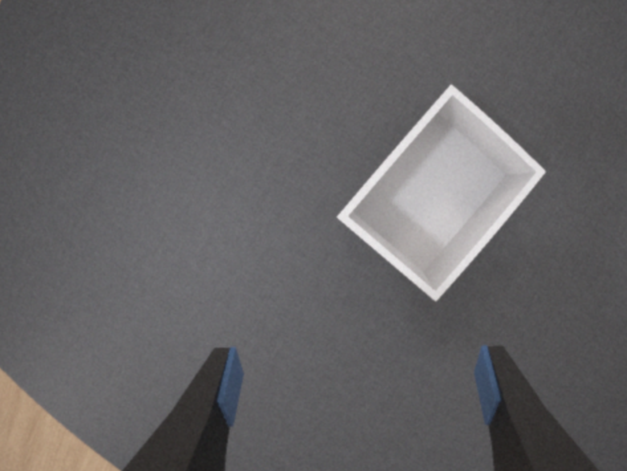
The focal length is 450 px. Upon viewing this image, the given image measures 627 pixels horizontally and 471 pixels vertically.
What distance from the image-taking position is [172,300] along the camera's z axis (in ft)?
1.042

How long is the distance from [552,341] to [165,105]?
330mm

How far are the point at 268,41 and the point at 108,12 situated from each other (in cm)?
14.2

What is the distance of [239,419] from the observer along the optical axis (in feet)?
1.056

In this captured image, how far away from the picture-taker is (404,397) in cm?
30.4

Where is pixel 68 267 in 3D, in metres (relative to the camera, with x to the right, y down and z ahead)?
(-0.201, 0.025, 0.328)

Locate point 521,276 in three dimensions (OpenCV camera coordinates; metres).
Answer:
(0.144, 0.028, 0.284)

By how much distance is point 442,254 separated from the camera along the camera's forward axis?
279 mm

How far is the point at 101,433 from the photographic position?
34.2cm

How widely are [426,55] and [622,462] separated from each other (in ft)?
1.229

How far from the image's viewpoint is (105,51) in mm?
305

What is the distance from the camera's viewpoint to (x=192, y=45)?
0.296 meters

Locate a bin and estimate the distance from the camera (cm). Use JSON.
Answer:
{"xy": [442, 193], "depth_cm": 28.3}

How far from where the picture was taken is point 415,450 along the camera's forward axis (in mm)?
307
